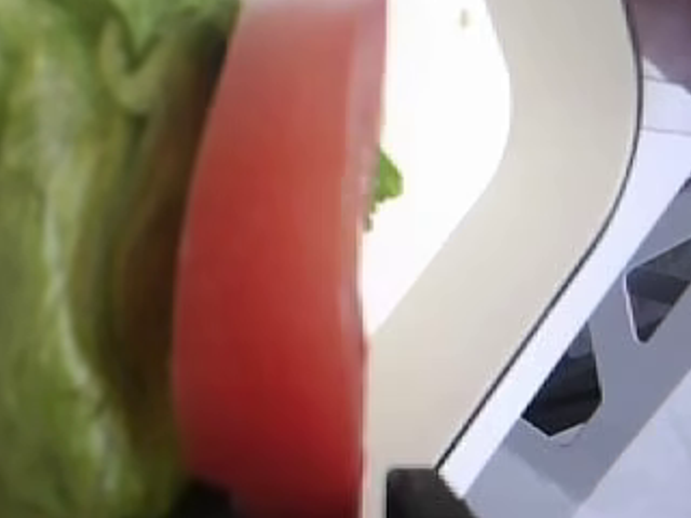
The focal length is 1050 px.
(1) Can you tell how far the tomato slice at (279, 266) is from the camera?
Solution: roughly 9.7 cm
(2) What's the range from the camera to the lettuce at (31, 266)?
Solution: roughly 10.2 cm
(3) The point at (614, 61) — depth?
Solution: roughly 20.7 cm
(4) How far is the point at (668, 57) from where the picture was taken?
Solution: roughly 22.1 cm
